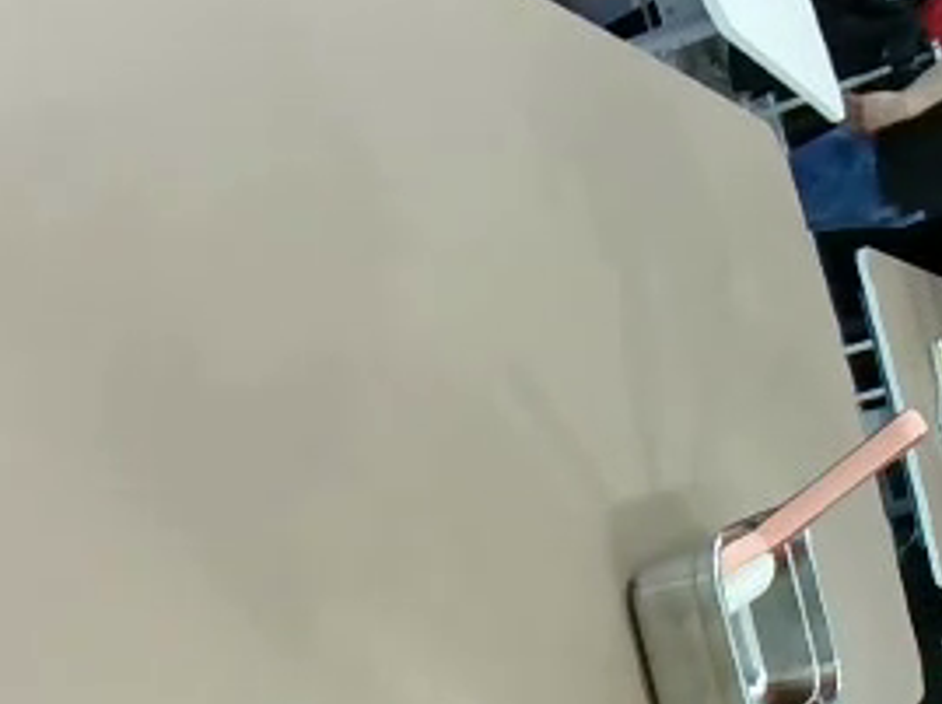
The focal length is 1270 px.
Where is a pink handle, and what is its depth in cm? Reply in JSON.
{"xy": [905, 429], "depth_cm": 65.8}
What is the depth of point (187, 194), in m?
0.423
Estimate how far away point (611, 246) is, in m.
0.758
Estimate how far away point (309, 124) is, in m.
0.500
